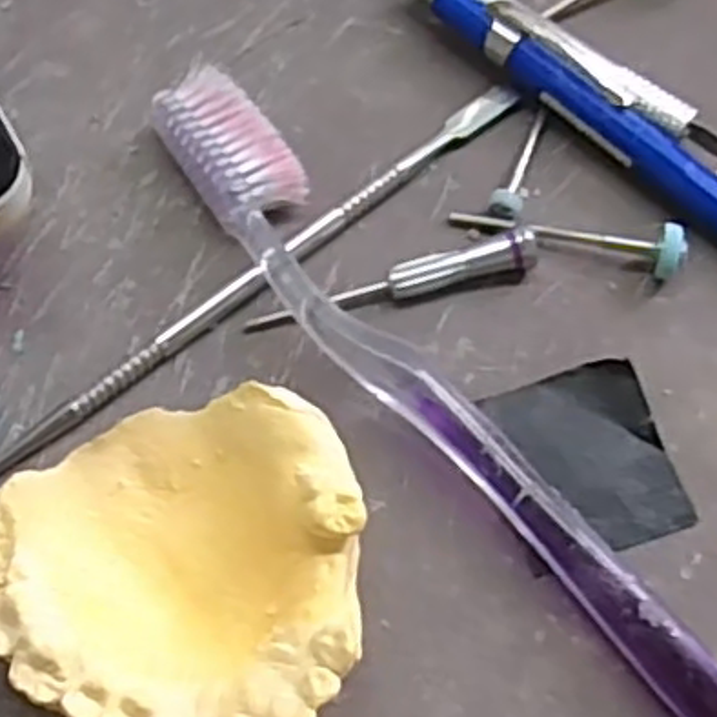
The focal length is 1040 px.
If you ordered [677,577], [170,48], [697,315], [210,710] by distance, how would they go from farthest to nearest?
1. [170,48]
2. [697,315]
3. [677,577]
4. [210,710]

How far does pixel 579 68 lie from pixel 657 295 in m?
0.051

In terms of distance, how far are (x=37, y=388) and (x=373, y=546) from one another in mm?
73

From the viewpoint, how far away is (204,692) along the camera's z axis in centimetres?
16.6

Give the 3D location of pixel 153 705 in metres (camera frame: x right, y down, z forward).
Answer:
(-0.032, 0.054, 0.160)

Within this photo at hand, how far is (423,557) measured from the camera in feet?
0.620

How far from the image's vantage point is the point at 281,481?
176 mm

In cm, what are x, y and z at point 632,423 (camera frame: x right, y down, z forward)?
(5.2, 1.2, 19.9)

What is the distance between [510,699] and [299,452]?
0.183 feet

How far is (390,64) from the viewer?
23.6cm

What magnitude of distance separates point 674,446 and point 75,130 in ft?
0.467

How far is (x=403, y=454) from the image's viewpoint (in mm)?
198

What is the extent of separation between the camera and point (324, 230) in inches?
8.42

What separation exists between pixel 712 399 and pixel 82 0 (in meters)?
0.166

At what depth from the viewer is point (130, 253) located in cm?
21.5

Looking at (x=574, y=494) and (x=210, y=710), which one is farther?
(x=574, y=494)

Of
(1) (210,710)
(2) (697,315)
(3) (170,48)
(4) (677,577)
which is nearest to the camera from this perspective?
(1) (210,710)

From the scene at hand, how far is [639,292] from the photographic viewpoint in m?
0.212

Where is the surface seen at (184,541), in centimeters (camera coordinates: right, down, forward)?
(-3.1, 3.3, 18.5)

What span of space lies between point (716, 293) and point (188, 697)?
0.128 metres

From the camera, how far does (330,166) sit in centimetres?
22.4

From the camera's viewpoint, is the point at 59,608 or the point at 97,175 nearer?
the point at 59,608
